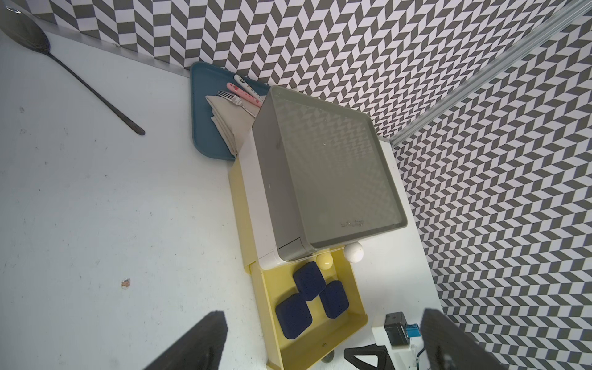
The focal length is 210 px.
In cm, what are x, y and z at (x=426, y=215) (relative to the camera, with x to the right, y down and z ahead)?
(44.9, 6.3, 83.1)

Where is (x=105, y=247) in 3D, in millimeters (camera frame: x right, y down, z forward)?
(-284, 63, 282)

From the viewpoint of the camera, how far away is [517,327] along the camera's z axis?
24.20 inches

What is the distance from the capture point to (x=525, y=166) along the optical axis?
0.603 meters

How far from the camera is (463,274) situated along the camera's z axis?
729 millimetres

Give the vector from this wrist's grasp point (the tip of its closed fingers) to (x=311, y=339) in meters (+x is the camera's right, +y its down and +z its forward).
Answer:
(-0.006, 0.201, 0.300)

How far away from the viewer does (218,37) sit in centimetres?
41.0

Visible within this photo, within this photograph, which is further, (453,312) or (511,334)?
(453,312)

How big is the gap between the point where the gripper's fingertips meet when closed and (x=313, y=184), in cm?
17.9

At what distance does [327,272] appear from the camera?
1.540 feet

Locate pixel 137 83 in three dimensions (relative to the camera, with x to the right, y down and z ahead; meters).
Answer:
(-0.319, -0.194, 0.373)

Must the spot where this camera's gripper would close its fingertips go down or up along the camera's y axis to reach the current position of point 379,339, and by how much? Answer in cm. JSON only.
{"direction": "down", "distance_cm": 14.6}

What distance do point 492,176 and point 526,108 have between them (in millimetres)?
196

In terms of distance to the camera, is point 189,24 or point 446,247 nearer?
point 189,24

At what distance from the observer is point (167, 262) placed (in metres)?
0.315

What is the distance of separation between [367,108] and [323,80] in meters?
0.221

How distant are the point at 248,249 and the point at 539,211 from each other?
0.777m

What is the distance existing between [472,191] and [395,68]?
458 mm

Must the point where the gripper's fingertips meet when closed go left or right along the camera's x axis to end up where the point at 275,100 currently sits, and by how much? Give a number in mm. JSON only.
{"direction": "left", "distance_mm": 48}

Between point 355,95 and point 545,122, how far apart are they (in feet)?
1.705

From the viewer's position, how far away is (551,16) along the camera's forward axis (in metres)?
0.546

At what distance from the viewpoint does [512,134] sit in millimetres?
625

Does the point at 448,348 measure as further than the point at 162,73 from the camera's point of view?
No

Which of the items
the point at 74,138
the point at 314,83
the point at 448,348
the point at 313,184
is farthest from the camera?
the point at 314,83

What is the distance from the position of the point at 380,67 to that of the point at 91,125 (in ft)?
2.059

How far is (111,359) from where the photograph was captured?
254 mm

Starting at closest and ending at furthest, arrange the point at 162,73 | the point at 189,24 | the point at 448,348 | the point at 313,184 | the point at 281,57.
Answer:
the point at 448,348, the point at 313,184, the point at 189,24, the point at 162,73, the point at 281,57
